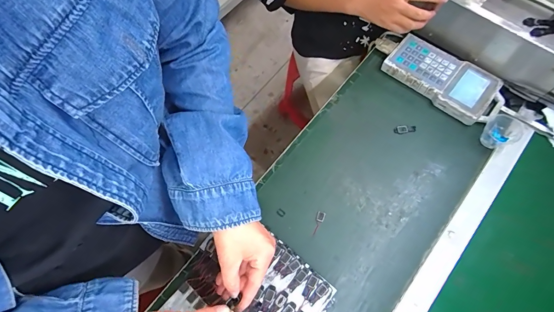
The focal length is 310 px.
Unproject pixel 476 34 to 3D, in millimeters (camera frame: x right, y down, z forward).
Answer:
(369, -225, 581)

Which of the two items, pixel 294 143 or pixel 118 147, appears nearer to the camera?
pixel 118 147

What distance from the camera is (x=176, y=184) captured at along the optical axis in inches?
14.98

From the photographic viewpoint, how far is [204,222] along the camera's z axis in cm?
36.2

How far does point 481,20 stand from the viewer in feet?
1.840

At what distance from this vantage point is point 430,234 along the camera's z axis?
52.0 cm

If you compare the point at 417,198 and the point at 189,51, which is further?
the point at 417,198

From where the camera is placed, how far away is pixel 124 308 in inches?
12.45

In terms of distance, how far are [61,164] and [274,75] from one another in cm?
136.0

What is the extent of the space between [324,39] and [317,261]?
60.2 cm

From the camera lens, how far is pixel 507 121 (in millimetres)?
565

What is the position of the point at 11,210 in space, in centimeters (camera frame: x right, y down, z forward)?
(-19.1, 3.9, 22.1)

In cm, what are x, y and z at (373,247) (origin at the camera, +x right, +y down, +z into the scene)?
(16.1, 15.3, 51.6)

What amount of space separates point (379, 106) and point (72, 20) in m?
0.534

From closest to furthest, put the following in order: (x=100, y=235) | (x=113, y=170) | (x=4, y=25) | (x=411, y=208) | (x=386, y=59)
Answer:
(x=4, y=25), (x=113, y=170), (x=100, y=235), (x=411, y=208), (x=386, y=59)

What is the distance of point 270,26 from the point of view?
63.96 inches

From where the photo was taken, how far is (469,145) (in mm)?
585

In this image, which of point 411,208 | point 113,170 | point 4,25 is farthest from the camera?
point 411,208

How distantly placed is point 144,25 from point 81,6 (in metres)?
0.041

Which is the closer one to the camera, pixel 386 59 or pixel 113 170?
pixel 113 170

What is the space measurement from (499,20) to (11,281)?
762 mm

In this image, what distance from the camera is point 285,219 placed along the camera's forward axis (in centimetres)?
53.9
